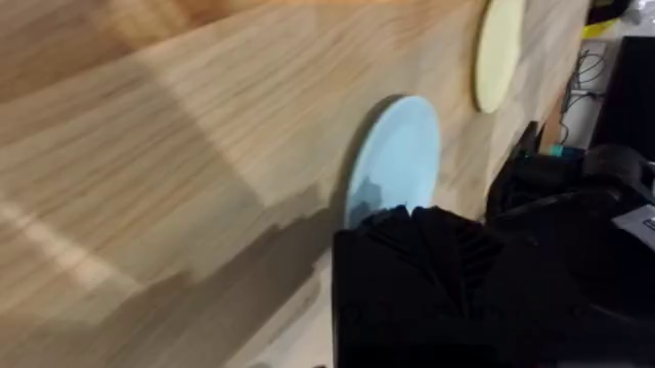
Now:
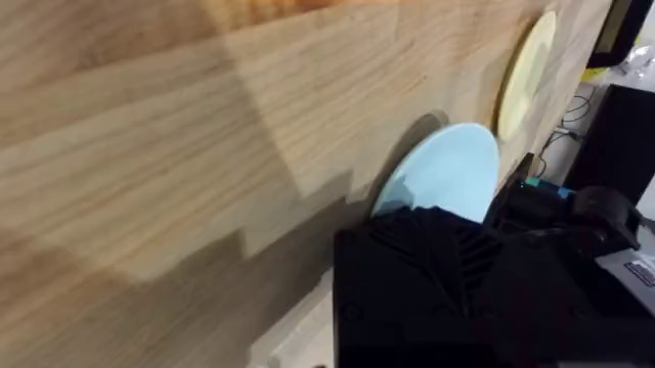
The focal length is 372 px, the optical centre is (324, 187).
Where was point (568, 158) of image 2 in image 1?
[591, 119]
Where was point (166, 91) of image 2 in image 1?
[67, 119]
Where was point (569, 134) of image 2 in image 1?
[588, 94]
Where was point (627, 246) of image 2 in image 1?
[644, 203]
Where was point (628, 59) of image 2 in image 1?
[638, 7]
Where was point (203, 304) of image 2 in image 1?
[162, 311]
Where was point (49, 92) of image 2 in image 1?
out of view
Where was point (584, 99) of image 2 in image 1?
[598, 56]
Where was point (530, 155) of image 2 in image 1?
[534, 124]
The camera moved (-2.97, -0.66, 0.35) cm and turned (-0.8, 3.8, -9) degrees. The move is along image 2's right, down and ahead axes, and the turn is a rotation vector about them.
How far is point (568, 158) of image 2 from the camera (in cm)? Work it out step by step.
Same point in image 1: (591, 119)
Lens distortion: small
Without the rotation = (591, 119) rotated by (0.8, -3.8, 9) degrees = (563, 156)
Disparity in x = 563 − 568 = -5 px, too small to triangulate
Depth by eye ≈ 226.3 cm
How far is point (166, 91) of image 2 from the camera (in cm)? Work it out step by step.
Same point in image 1: (67, 119)
Lens distortion: small
Without the rotation = (67, 119) rotated by (0.8, -3.8, 9) degrees = (43, 67)
Disparity in x = 43 − 166 = -123 px
Pixels from centre = 43 − 324 = -281 px
Depth = (focal length × move right − pixels from centre × move ahead) ÷ disparity = (372 × (-2.97) − (-281) × 0.35) ÷ (-123) = (-1104.84 − (-98.35)) ÷ (-123) = -1006.49 ÷ (-123) = 8.2 cm
